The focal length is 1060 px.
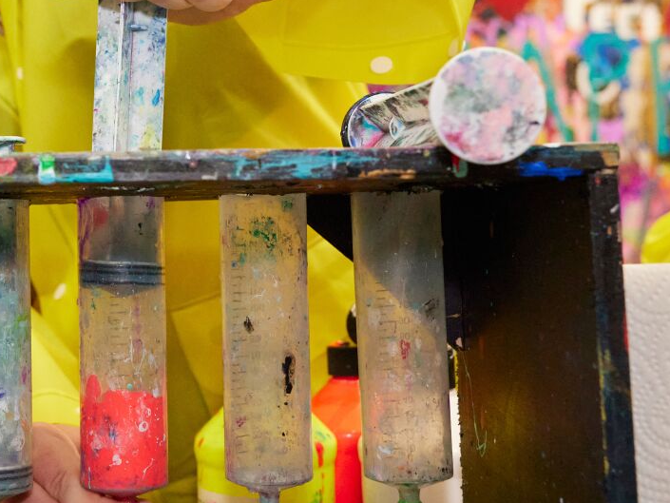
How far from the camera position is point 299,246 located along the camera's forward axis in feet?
2.66

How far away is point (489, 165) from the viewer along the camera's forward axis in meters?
0.67

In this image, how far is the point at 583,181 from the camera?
689 millimetres

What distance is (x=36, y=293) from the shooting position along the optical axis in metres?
1.20

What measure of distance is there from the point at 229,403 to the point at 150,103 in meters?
0.23

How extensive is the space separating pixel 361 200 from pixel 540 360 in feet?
0.55

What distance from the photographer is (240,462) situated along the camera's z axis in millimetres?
806

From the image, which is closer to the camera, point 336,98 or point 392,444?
point 392,444

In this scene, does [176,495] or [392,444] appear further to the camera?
[176,495]

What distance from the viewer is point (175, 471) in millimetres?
1279

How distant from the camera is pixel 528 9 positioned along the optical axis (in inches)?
95.0

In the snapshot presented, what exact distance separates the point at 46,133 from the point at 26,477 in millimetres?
439

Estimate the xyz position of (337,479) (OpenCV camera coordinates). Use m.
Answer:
(0.00, 0.20, 0.99)

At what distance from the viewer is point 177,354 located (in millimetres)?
1220

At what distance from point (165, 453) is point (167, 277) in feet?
1.38

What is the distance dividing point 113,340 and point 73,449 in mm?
190

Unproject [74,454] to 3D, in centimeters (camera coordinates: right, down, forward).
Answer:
(-23, 18, 91)

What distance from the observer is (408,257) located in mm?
807

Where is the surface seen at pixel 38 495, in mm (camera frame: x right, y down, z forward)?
(-254, 210, 892)

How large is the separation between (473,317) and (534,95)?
25 centimetres
